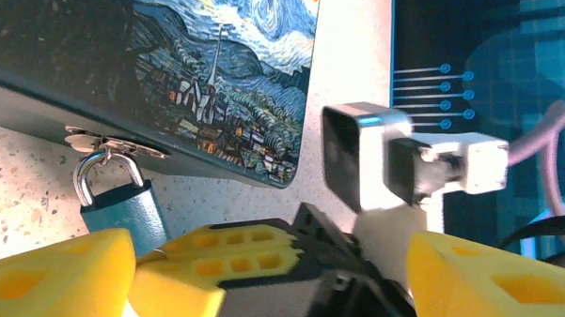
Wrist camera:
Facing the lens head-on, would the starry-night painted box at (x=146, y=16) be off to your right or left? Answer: right
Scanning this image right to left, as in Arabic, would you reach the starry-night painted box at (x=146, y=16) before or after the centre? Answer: after
